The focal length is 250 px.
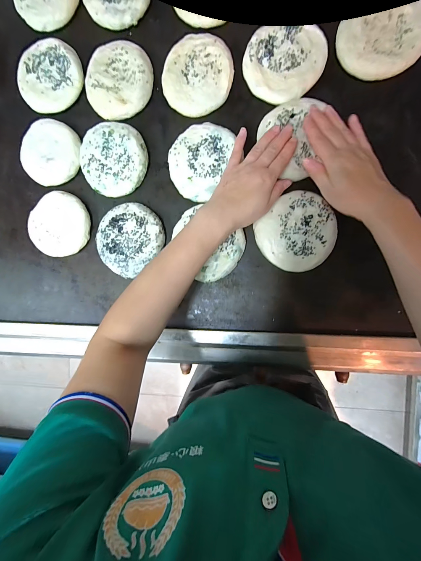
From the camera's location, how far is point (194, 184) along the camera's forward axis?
1.350 ft

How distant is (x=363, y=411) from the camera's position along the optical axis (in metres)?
1.29

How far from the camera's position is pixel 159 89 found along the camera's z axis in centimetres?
43.3

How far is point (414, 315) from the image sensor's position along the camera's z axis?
1.008ft

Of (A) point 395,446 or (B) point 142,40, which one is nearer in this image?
(B) point 142,40

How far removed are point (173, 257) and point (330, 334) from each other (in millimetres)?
285

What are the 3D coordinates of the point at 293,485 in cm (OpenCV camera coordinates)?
(6.1, 15.2, 18.5)

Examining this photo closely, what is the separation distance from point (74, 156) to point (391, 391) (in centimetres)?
156.9

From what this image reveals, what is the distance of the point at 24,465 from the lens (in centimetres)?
19.2

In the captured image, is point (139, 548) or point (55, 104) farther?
point (55, 104)

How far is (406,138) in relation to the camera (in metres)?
0.39

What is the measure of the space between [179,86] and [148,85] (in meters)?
0.06

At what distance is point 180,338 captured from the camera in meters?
0.43

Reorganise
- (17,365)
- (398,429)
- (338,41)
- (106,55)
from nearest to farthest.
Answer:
(338,41) < (106,55) < (398,429) < (17,365)

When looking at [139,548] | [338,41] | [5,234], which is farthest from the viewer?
[5,234]

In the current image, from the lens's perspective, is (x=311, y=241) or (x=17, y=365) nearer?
(x=311, y=241)

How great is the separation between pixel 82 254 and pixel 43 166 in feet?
0.54

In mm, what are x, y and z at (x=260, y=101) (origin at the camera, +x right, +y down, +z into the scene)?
(82, -293, 409)

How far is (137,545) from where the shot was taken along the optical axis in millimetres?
157

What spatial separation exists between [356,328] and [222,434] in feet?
0.94

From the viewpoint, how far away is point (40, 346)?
570 mm

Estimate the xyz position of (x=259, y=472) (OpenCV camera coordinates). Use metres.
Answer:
(0.039, 0.150, 0.195)

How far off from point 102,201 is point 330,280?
0.41 meters
